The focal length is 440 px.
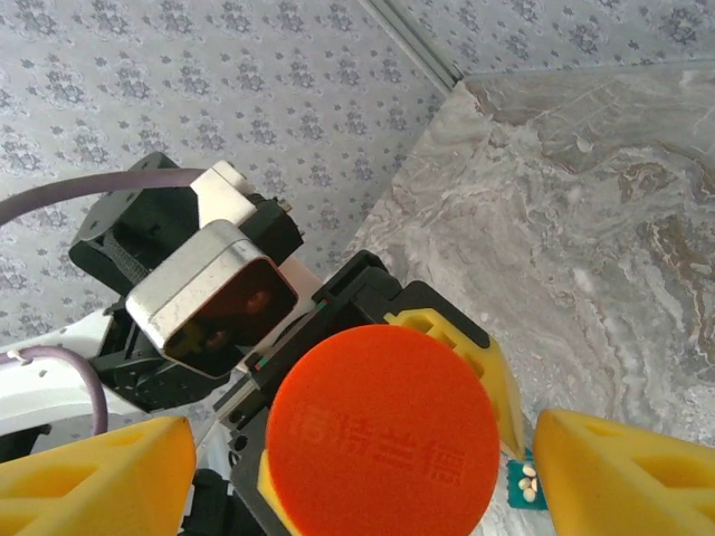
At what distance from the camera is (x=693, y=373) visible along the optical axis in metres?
0.335

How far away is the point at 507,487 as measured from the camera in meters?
0.376

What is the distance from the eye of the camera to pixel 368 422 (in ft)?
0.294

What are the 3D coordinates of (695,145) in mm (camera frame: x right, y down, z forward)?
(325, -119, 417)

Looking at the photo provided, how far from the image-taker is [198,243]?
0.438ft

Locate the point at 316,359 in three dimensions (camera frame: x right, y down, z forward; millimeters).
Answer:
(-9, 20, 95)

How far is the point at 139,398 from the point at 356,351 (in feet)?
0.784

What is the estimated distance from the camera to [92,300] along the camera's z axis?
2.337 ft

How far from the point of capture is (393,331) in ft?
0.320

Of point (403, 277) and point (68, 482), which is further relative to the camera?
point (403, 277)

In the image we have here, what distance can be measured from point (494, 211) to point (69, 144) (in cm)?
61.2

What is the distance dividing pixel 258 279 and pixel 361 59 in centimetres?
73.5

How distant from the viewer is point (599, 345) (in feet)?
1.297

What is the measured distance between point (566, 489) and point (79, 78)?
75.1 cm

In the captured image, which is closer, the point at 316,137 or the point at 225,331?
the point at 225,331

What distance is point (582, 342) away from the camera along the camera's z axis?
1.342 feet

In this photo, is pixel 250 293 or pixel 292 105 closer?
pixel 250 293
